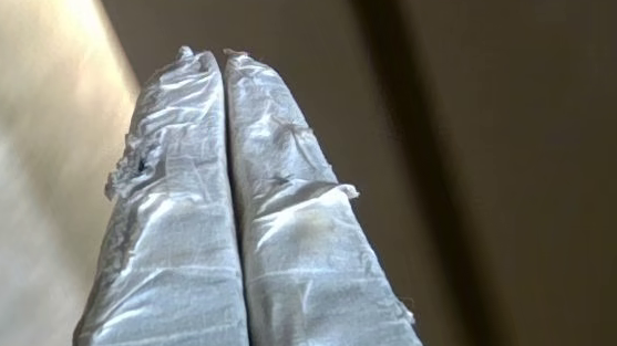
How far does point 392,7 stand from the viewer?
0.296m

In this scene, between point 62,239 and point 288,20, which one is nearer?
point 288,20

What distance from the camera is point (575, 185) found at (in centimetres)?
27.8

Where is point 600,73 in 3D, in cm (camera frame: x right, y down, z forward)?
(8.9, -3.2, 24.5)

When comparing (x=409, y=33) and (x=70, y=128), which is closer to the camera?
(x=409, y=33)

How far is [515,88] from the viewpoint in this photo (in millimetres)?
273

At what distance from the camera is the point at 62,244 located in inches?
28.87

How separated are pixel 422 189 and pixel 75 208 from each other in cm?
49.3

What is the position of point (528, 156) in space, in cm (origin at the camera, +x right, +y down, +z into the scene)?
(7.8, -0.7, 28.6)

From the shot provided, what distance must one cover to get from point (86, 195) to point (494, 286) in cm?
51.3

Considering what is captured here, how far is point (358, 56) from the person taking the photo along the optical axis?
32.8cm

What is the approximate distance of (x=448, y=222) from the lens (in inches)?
13.54

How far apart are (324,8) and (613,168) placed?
0.134 m

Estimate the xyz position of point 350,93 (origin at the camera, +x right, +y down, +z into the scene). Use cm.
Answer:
(1.8, -3.7, 34.6)

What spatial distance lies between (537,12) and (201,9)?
209mm

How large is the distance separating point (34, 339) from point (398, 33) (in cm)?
57.8

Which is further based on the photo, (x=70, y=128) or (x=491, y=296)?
(x=70, y=128)

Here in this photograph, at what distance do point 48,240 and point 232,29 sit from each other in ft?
1.418

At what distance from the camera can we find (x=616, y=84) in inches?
9.60

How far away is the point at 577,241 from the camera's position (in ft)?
0.957

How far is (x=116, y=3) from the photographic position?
1.572 ft
